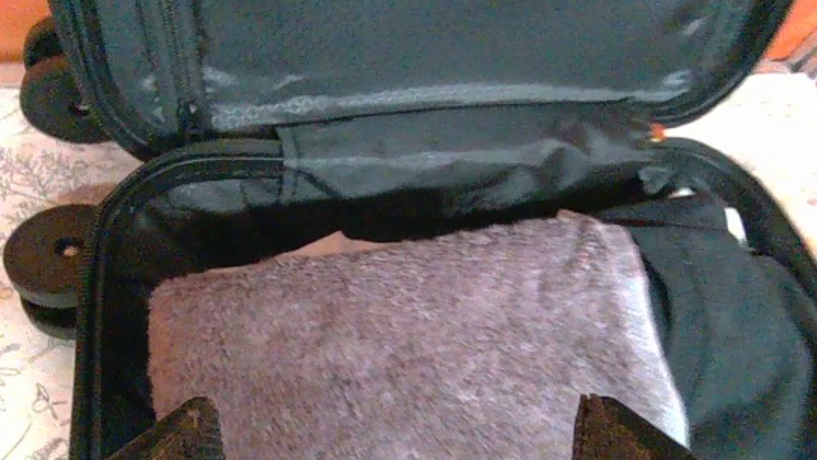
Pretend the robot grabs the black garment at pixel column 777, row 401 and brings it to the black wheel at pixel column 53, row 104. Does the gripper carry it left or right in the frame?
left
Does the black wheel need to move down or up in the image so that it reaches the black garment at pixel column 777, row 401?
down
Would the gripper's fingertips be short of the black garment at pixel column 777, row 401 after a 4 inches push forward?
yes
